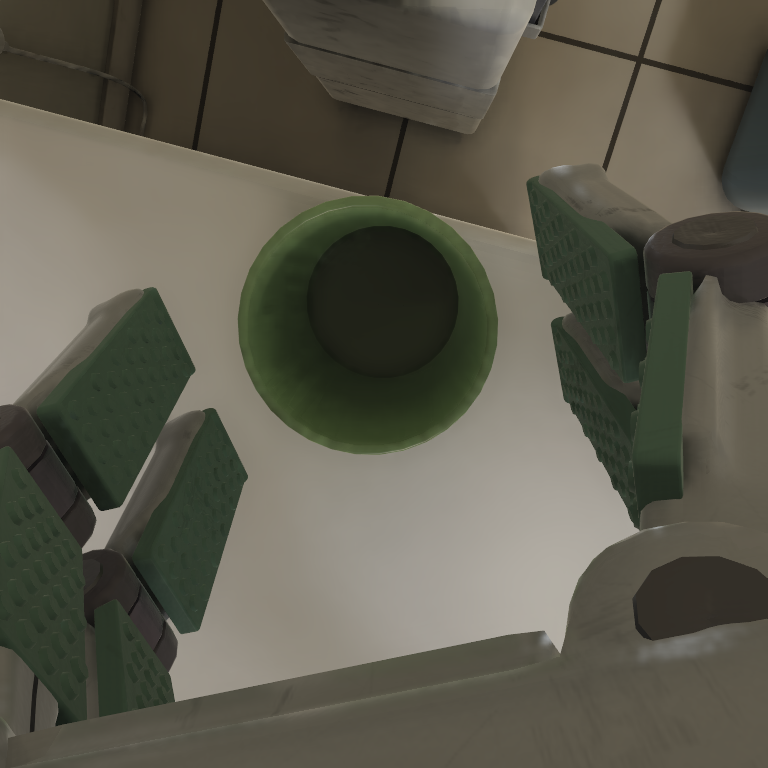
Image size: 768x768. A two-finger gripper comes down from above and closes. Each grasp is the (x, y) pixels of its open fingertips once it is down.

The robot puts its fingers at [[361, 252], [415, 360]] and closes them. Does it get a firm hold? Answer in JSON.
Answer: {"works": false, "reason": "too_narrow"}

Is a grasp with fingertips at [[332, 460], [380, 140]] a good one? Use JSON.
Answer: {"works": true}

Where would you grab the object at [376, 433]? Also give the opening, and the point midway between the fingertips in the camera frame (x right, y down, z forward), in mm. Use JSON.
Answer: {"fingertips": [[254, 235], [500, 377]], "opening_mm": 82, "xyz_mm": [-1, -22, 192]}

